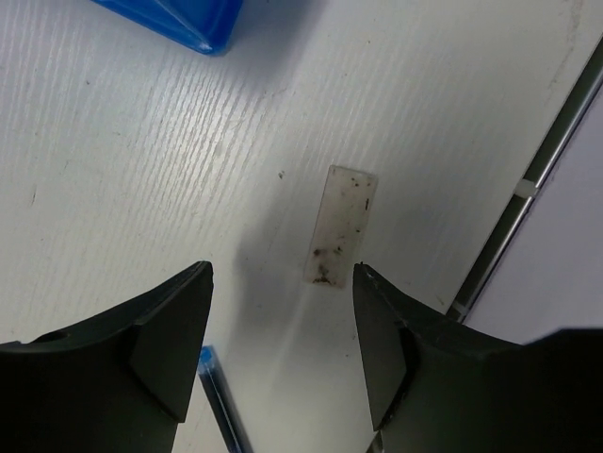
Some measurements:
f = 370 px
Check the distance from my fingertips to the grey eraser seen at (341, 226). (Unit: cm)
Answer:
3.9 centimeters.
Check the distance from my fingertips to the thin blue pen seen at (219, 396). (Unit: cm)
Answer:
9.1 centimeters.
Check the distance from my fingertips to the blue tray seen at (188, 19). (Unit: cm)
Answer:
9.5 centimeters.
